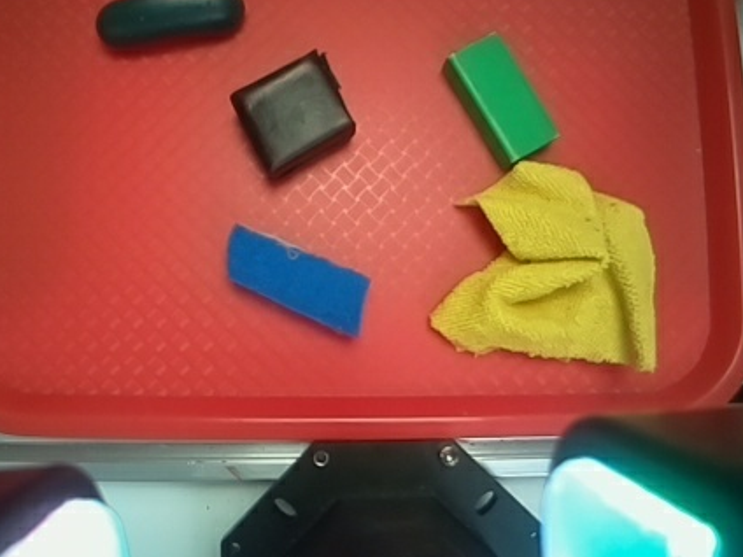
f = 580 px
If the blue sponge were packed so it is in the same image column as the plastic pickle, would that mean pushing it right?
Answer: no
If the robot collected items in top-down order as shown in the photo, which of the blue sponge or the plastic pickle would be collected later?
Answer: the blue sponge
For a vector drawn from the plastic pickle to the blue sponge in image coordinates, does its horizontal component point left or right?
Answer: right
